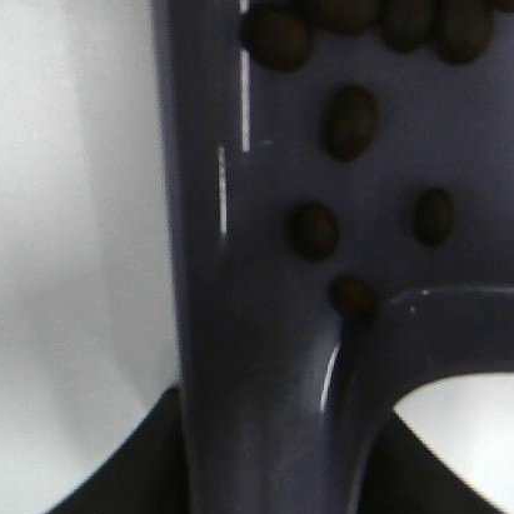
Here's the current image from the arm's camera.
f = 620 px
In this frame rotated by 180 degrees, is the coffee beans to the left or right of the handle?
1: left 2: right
1: left
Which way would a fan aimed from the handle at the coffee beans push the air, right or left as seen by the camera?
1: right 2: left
1: right
